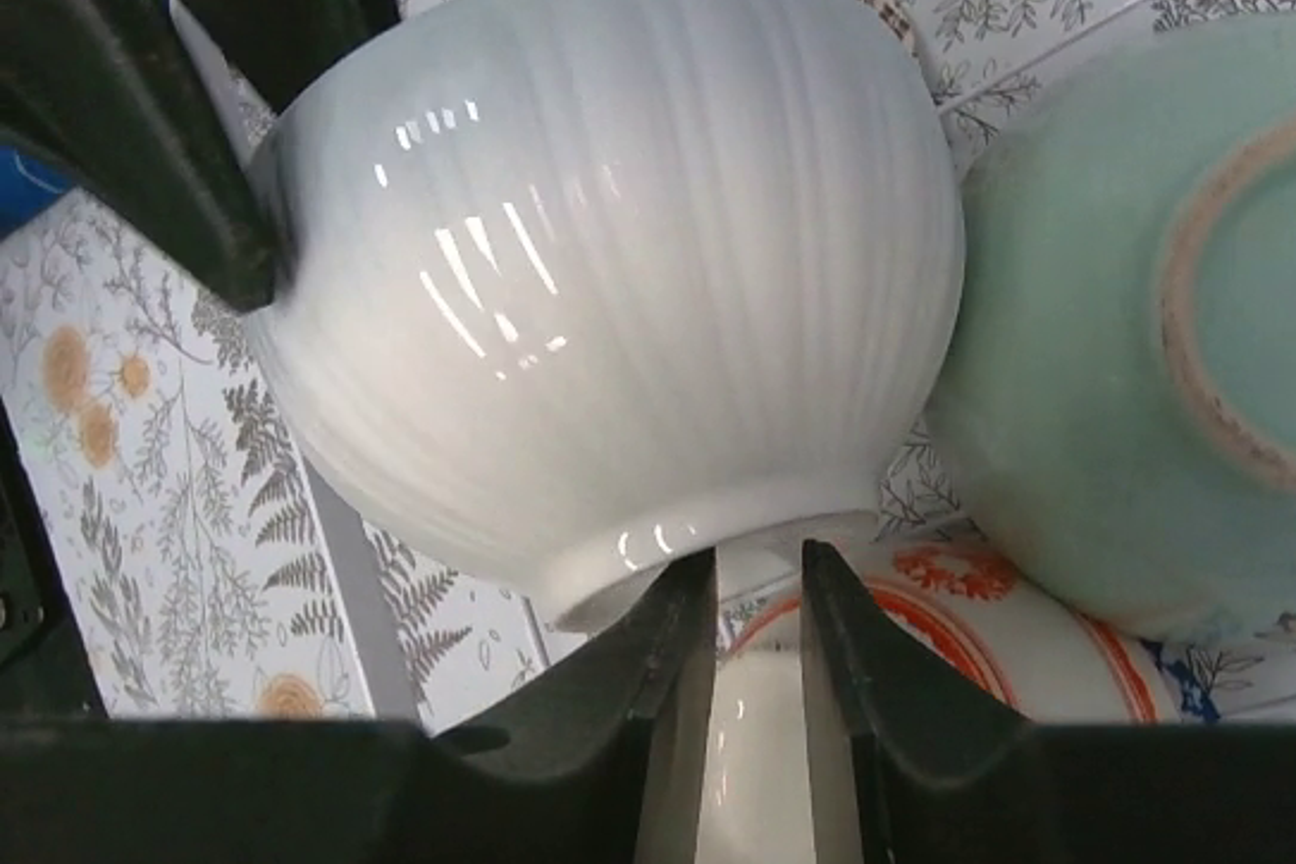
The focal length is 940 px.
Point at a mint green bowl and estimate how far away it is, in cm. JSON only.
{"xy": [1227, 409], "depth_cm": 12.4}
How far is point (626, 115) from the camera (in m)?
0.106
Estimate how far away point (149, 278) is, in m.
0.405
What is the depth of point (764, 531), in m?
0.129
